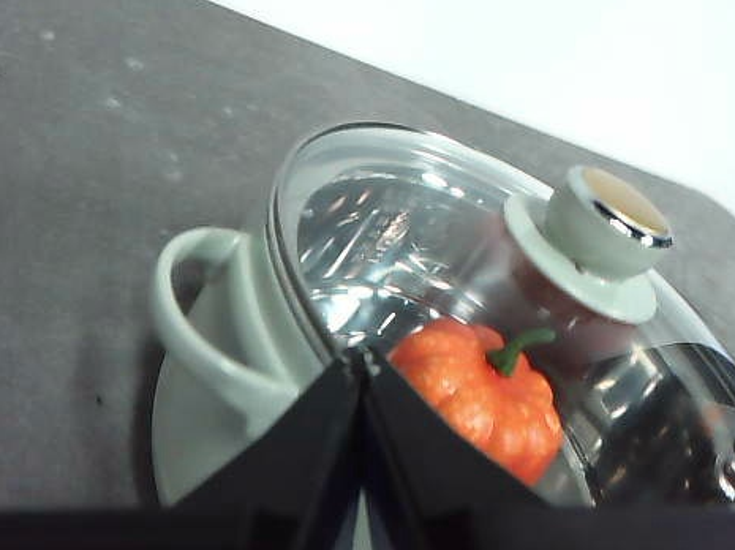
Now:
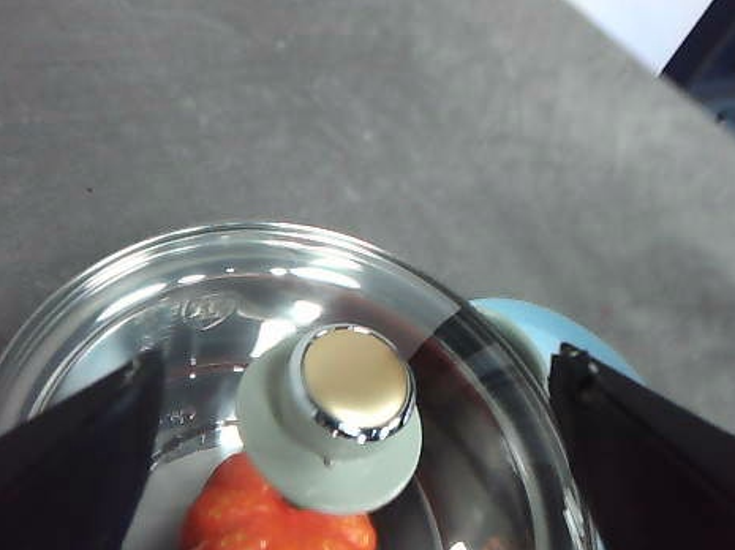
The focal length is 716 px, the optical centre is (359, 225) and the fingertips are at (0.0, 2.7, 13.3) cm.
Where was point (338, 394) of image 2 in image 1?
[611, 202]
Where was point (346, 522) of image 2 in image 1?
[541, 401]
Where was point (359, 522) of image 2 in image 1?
[550, 410]
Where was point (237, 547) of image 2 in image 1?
[448, 367]
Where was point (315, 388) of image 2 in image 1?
[593, 191]
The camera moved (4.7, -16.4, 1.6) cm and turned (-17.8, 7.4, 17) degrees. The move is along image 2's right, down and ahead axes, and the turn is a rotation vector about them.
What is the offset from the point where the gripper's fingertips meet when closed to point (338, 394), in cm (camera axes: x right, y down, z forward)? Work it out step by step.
Match in image 1: (611, 202)
Lens distortion: small
Without the rotation = (611, 202) rotated by (17.8, -7.4, -17) degrees = (474, -87)
Shift in y = -87 - 394 = -481 px
Pixels from centre = -87 - 225 = -312 px
Depth = (focal length × move down - pixels from centre × move ahead) / shift = (716 × (-16.4) - (-312) × 1.6) / (-481) = (-11742.4 - (-499.2)) / (-481) = -11243.2 / (-481) = 23.4 cm
Right of the camera = (x - centre x) × depth / focal length = (338 - 359) × 23.4 / 716 = -0.7 cm
Down from the camera = (y - centre y) × depth / focal length = (394 - 225) × 23.4 / 716 = 5.5 cm
Offset = (right, down, depth) - fingertips = (-0.7, 5.5, 23.4) - (0.0, 2.7, 13.3) = (-0.7, 2.8, 10.1) cm
Would the fingertips close on that exact spot? no
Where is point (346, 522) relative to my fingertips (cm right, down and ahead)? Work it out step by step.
Match in image 1: (541, 401)
Lens distortion: small
Without the rotation = (541, 401) rotated by (17.8, -7.4, -17) degrees = (453, 132)
Shift in y = 132 - 522 = -390 px
Pixels from centre = 132 - 225 = -93 px
Depth = (focal length × move down - pixels from centre × move ahead) / shift = (716 × (-16.4) - (-93) × 1.6) / (-390) = (-11742.4 - (-148.8)) / (-390) = -11593.6 / (-390) = 29.7 cm
Right of the camera = (x - centre x) × depth / focal length = (346 - 359) × 29.7 / 716 = -0.5 cm
Down from the camera = (y - centre y) × depth / focal length = (522 - 225) × 29.7 / 716 = 12.3 cm
Offset = (right, down, depth) - fingertips = (-0.5, 12.3, 29.7) - (0.0, 2.7, 13.3) = (-0.5, 9.6, 16.4) cm
Would the fingertips close on that exact spot? no
